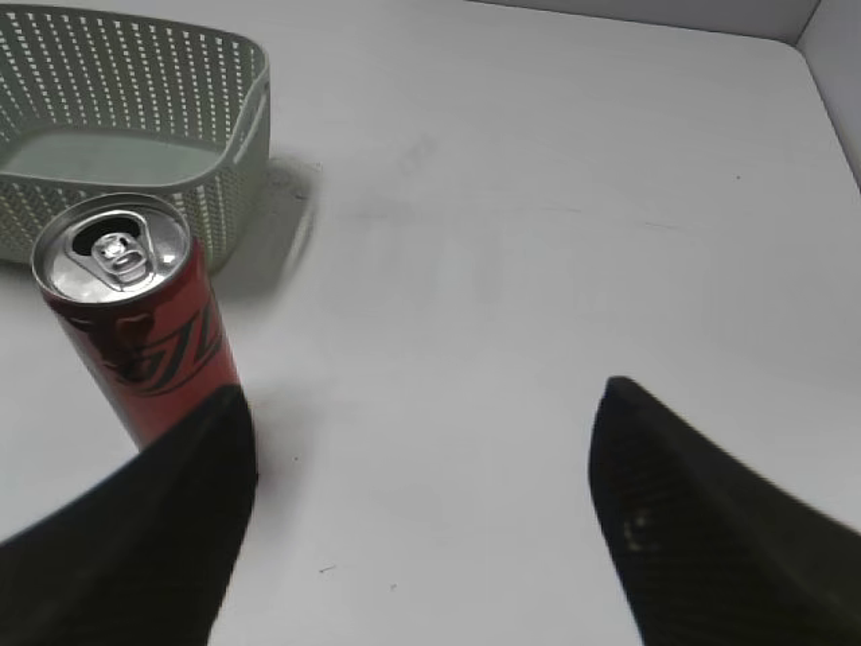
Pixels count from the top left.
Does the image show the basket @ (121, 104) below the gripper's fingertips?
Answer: No.
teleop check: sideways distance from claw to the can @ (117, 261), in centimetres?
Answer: Roughly 9.6 cm to the left.
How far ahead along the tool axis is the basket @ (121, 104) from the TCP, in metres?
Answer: 0.382 m from the fingertips.
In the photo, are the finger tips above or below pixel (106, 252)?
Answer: The finger tips appear below pixel (106, 252) in the photo.
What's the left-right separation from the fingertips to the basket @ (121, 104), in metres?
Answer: Just about 0.204 m to the left.
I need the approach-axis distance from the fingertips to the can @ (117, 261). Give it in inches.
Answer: 3.9 in.
